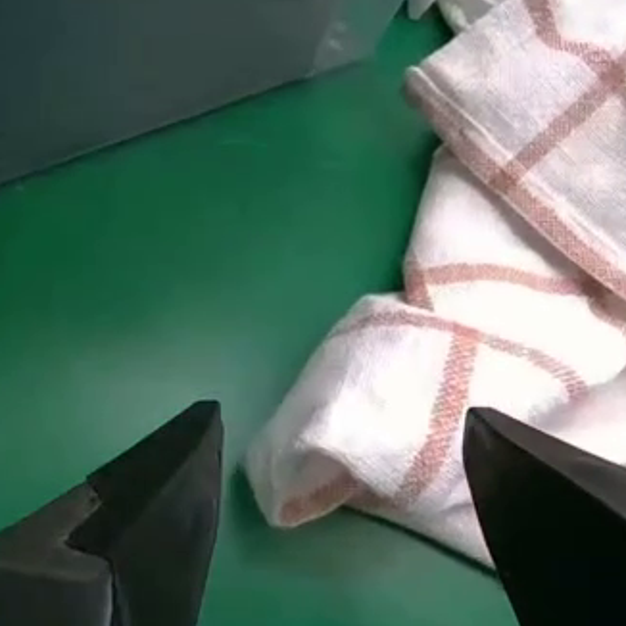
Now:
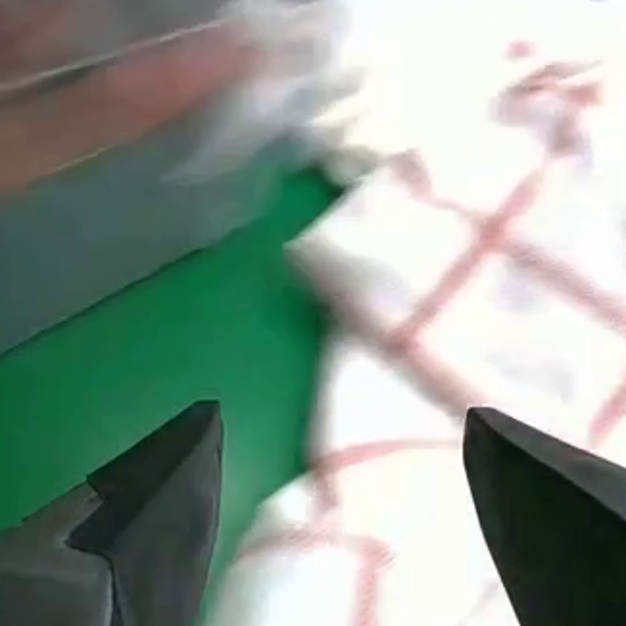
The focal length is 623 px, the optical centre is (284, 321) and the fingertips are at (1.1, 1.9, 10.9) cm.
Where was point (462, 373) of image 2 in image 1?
[562, 219]
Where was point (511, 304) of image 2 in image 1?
[623, 152]
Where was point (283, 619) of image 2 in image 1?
[376, 376]
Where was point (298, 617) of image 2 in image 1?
[389, 380]
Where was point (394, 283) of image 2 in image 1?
[504, 120]
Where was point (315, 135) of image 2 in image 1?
out of view
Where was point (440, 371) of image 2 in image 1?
[541, 214]
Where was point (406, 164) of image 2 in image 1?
out of view
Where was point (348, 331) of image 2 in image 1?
[452, 166]
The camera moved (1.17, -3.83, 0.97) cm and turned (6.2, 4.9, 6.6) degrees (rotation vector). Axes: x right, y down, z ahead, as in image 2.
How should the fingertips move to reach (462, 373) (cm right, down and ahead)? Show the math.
In image 1: (562, 219)
Lens distortion: small
With the camera's turn undone = (562, 219) rotated by (-6.2, -4.9, -6.6) degrees = (488, 263)
Disparity in y = 263 − 373 = -110 px
Pixels from centre = 263 − 321 = -58 px
Depth = (focal length × move down − pixels from centre × move ahead) / disparity = (623 × (-3.83) − (-58) × 0.97) / (-110) = (-2386.09 − (-56.26)) / (-110) = -2329.83 / (-110) = 21.2 cm
Right of the camera = (x − centre x) × depth / focal length = (462 − 284) × 21.2 / 623 = 6.1 cm
Down from the camera = (y − centre y) × depth / focal length = (373 − 321) × 21.2 / 623 = 1.8 cm
From the fingertips = (right, down, depth) − fingertips = (6.1, 1.8, 21.2) − (1.1, 1.9, 10.9) = (5.0, -0.1, 10.3) cm
If I closed now, would that point be between the fingertips? no
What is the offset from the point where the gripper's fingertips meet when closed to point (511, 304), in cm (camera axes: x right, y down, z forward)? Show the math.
In image 1: (623, 152)
Lens distortion: small
With the camera's turn undone = (623, 152) rotated by (-6.2, -4.9, -6.6) degrees = (533, 195)
Disparity in y = 195 − 304 = -109 px
Pixels from centre = 195 − 321 = -126 px
Depth = (focal length × move down − pixels from centre × move ahead) / disparity = (623 × (-3.83) − (-126) × 0.97) / (-109) = (-2386.09 − (-122.22)) / (-109) = -2263.87 / (-109) = 20.8 cm
Right of the camera = (x − centre x) × depth / focal length = (511 − 284) × 20.8 / 623 = 7.6 cm
Down from the camera = (y − centre y) × depth / focal length = (304 − 321) × 20.8 / 623 = -0.6 cm
From the fingertips = (right, down, depth) − fingertips = (7.6, -0.6, 20.8) − (1.1, 1.9, 10.9) = (6.5, -2.5, 9.9) cm
If I closed now, would that point be between the fingertips? no
